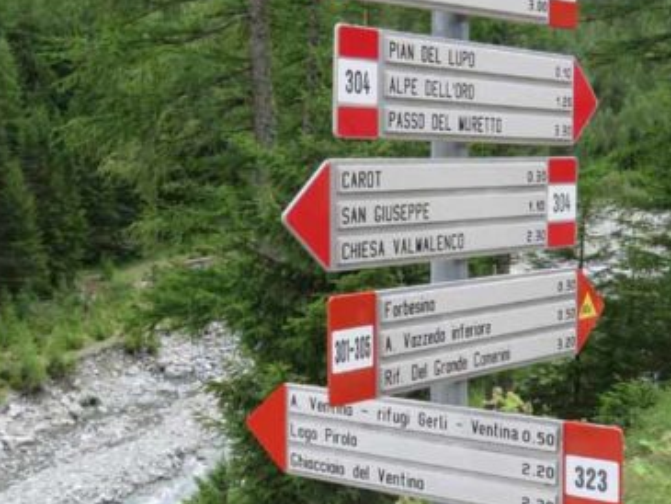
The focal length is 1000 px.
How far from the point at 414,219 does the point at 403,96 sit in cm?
29

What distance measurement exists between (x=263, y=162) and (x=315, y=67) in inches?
197

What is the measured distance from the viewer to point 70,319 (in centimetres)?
3218

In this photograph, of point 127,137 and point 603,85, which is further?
point 603,85

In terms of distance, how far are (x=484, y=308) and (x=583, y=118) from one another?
26.1 inches

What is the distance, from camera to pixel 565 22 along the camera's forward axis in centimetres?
270

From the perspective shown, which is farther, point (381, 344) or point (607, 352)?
point (607, 352)

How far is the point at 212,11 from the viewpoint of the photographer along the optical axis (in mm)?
11166

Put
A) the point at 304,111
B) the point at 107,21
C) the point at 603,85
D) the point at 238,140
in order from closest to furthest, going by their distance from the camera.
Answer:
1. the point at 238,140
2. the point at 304,111
3. the point at 107,21
4. the point at 603,85

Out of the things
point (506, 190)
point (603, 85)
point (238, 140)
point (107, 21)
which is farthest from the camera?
point (603, 85)

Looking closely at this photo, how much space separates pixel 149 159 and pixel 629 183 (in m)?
5.55

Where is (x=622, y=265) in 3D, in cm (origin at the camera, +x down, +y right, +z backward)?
(18, 392, -1378)

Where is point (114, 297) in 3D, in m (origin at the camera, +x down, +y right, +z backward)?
(1.59, -7.84, -35.78)

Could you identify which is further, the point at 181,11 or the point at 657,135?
the point at 657,135

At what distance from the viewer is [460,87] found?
7.93ft

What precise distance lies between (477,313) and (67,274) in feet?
125

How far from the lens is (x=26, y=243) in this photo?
36138 mm

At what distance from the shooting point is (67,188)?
40839mm

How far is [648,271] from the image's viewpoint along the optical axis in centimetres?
1383

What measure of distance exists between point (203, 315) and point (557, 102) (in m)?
5.22

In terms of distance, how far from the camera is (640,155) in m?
14.3

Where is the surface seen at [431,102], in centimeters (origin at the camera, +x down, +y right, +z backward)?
(-35, 22, -235)

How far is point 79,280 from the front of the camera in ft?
130
